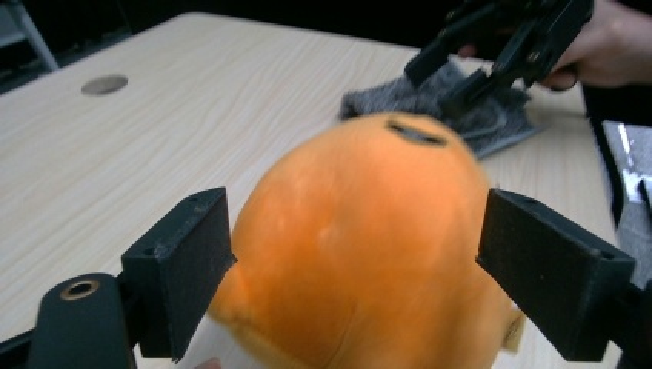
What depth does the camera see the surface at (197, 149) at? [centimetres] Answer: Seen from the camera, the surface at (197, 149) lies at a depth of 30.4 cm.
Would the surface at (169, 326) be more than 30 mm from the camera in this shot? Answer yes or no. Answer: Yes
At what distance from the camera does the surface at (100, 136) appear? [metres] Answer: The distance between the lens and the surface at (100, 136) is 0.319 m.
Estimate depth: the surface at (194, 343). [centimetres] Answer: The surface at (194, 343) has a depth from the camera of 18.4 cm.
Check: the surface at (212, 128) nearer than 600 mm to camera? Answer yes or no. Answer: Yes
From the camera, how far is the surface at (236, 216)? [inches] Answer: The camera is separated from the surface at (236, 216) by 9.8 in.
